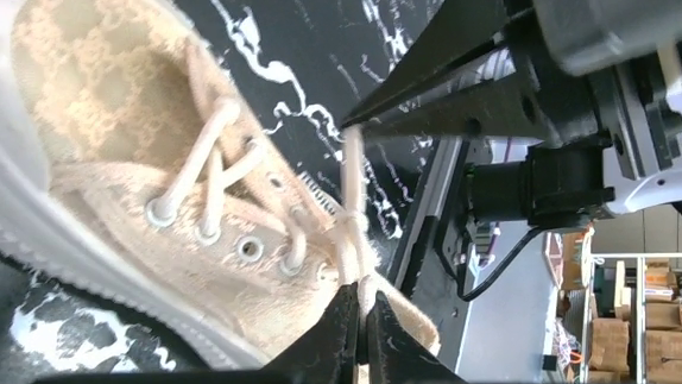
fingertips—the shoe distance? (Unit: inches) Roughly is fine.
3 inches
